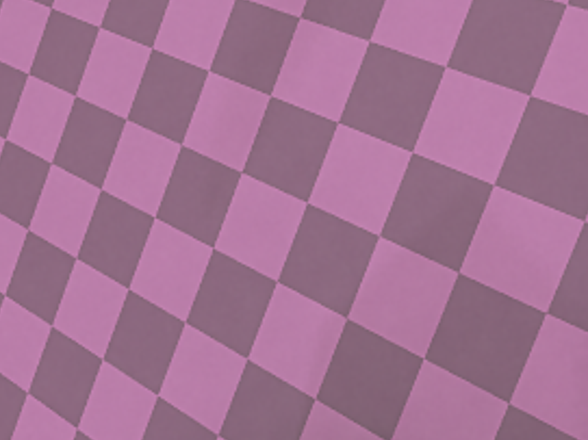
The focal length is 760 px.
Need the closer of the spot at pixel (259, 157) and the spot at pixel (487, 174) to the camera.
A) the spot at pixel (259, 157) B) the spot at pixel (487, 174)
B)

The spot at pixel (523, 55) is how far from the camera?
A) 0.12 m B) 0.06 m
A)

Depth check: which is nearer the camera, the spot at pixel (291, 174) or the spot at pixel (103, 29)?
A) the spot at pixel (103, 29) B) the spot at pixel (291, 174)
B)

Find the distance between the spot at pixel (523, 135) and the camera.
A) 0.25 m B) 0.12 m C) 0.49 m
B)

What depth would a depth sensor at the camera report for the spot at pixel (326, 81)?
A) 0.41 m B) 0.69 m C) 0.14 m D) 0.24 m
C)

